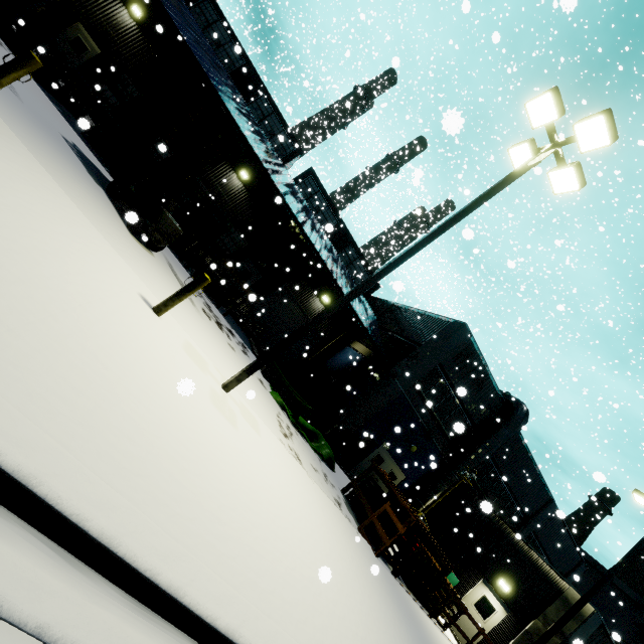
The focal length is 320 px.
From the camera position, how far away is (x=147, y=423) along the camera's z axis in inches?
133

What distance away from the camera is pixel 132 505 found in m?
2.41

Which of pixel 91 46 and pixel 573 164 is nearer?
pixel 573 164

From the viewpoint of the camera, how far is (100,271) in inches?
195

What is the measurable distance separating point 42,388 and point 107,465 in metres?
0.75

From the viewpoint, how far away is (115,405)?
308 centimetres

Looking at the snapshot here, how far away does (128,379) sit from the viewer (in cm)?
360

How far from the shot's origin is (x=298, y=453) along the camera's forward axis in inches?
396

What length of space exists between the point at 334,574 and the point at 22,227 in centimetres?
666

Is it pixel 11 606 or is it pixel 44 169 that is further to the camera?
pixel 44 169

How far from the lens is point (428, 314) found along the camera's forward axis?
21.1 meters

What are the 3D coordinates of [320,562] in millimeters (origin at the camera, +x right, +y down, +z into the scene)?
(-24, 3847, 5141)

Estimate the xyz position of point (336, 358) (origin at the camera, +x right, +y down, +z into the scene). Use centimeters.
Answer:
(106, 266, 2333)

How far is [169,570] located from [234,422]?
3.70 metres

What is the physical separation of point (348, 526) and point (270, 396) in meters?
5.18

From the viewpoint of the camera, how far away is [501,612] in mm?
13773

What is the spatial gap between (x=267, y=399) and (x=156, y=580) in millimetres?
9174

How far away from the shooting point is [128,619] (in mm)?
2068

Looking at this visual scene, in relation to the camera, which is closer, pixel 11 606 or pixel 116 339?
pixel 11 606

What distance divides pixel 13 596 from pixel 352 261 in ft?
84.9

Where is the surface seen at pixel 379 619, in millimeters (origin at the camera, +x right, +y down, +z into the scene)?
(1073, 5512, 5969)

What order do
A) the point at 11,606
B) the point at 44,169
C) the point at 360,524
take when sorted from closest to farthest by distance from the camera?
the point at 11,606, the point at 44,169, the point at 360,524

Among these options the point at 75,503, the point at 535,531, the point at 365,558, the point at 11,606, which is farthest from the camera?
the point at 535,531
